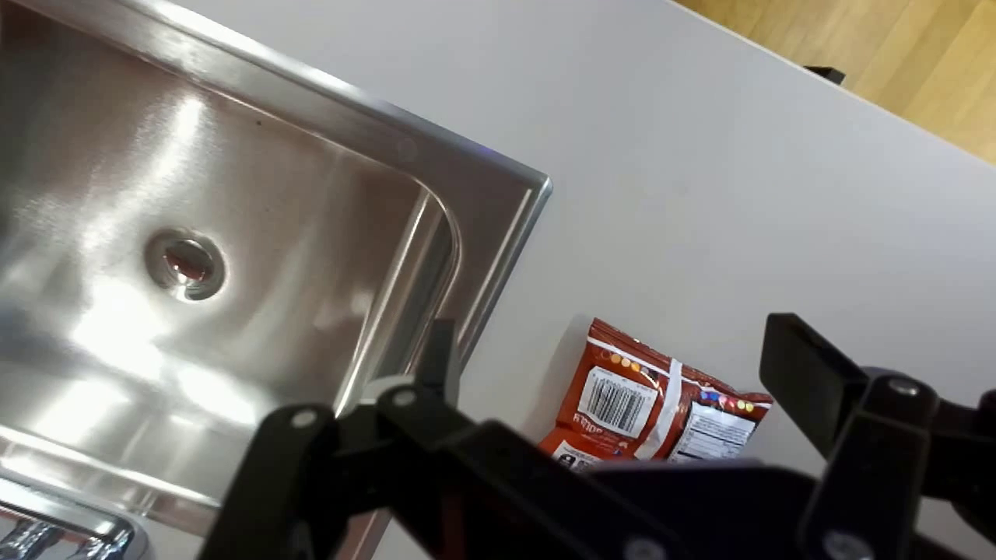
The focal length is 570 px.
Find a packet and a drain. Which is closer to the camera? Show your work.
Packet: pixel (648, 409), depth ≈ 34.8 cm
Drain: pixel (184, 265), depth ≈ 49.0 cm
Depths: 34.8 < 49.0
Closer: packet
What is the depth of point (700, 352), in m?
0.370
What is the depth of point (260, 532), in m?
0.080
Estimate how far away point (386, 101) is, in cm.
32.3
